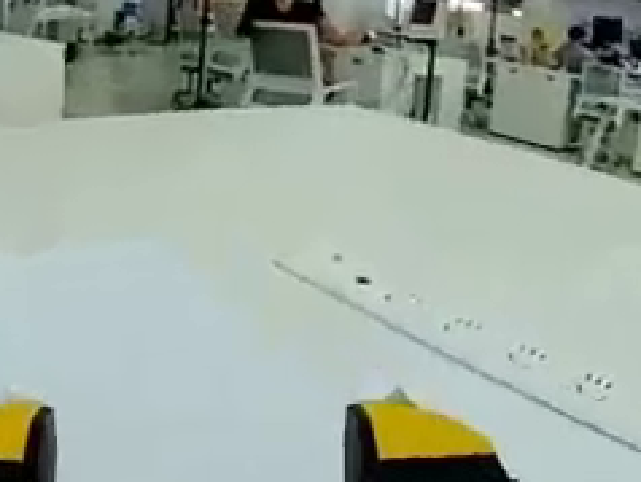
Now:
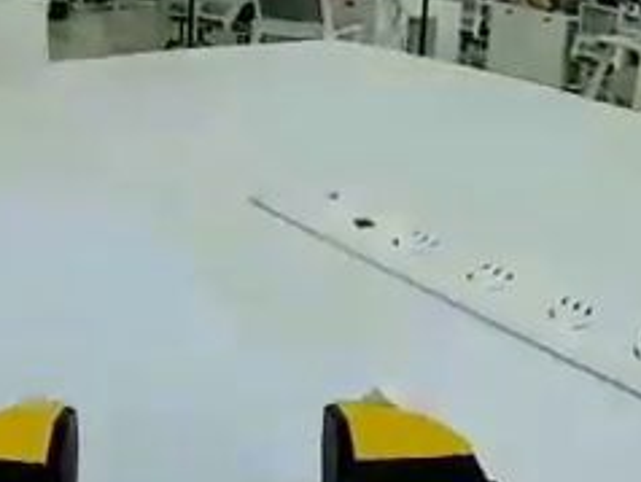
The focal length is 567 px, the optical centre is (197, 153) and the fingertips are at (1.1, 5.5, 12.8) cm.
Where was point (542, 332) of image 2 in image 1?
[502, 371]
